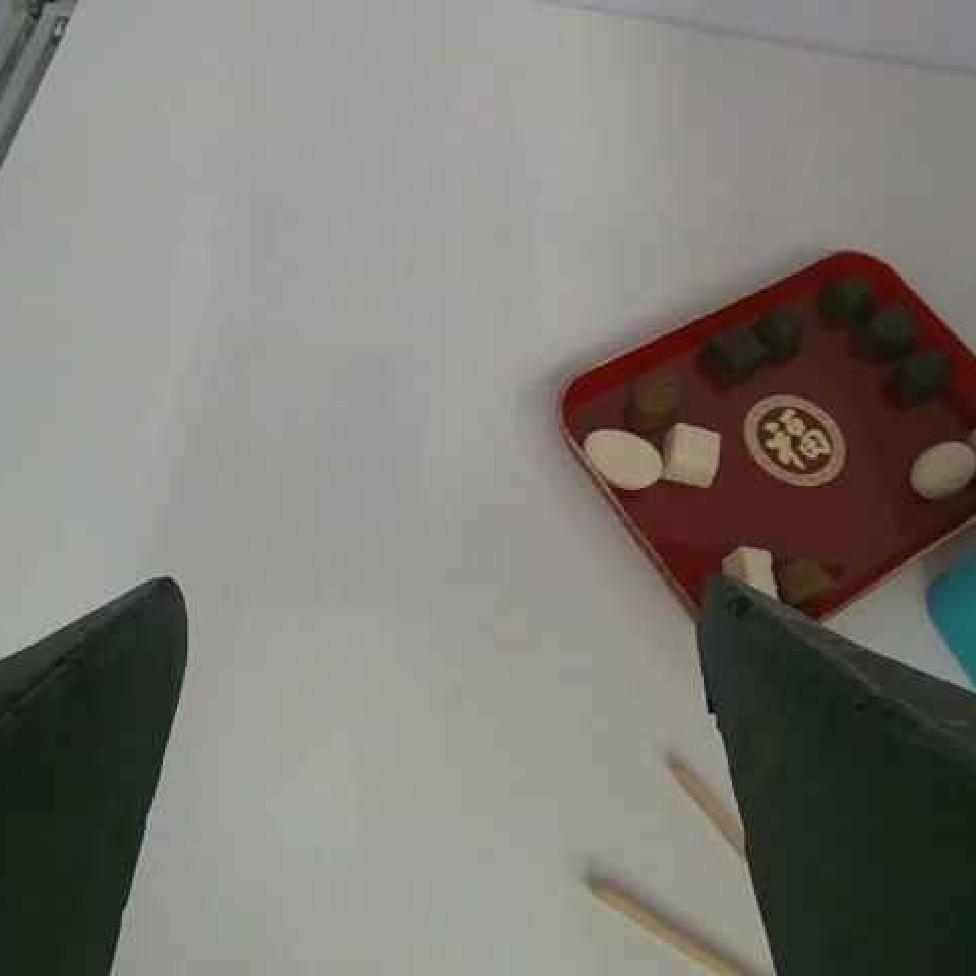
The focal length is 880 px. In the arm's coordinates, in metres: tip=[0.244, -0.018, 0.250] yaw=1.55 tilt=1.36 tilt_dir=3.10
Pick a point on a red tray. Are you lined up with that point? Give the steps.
Red tray: at (855, 523)
Going straight down, the gripper lands at: (385, 799)
Error right in the image ≈ 0.238 m
Error up in the image ≈ 0.137 m
Image right, in the arm's axes = (cos(yaw), sin(yaw)) = (cos(1.55), sin(1.55)) = (0.021, 1.000)
Image up, in the arm's axes = (-sin(yaw), cos(yaw)) = (-1.000, 0.021)
Move = error right * image right + error up * image up = 0.238 * (0.021, 1.000) + 0.137 * (-1.000, 0.021) = (-0.132, 0.241) m
Goal = tip + move = (0.244, -0.018) + (-0.132, 0.241) = (0.112, 0.223) m
Length of the move = sqrt((-0.132)^2 + 0.241^2) = 0.275 m
Lined up (within 0.02 m)? 0.275 >= 0.02, so no
